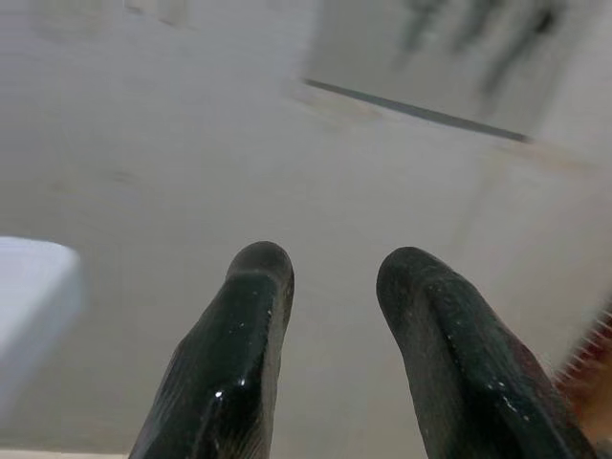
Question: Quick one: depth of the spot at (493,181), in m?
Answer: 0.515 m

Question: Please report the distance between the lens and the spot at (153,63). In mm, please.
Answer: 414 mm

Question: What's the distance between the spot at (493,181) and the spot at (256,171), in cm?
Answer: 31.1 cm

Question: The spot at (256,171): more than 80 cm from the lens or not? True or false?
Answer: False

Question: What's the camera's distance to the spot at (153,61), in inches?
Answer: 16.3 in

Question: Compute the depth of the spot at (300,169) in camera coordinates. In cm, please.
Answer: 48.4 cm

